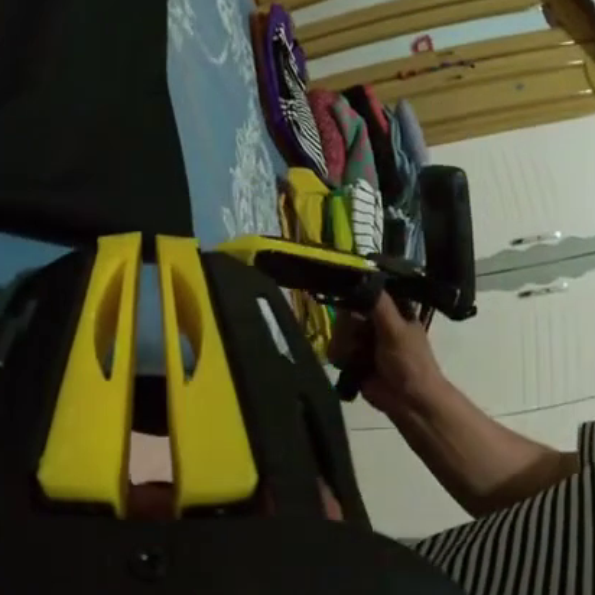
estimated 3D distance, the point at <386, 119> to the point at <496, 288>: 81.1 cm.
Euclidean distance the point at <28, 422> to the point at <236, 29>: 96.8 cm.
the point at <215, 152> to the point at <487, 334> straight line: 151.7 cm.
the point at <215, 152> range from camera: 54.7 cm.
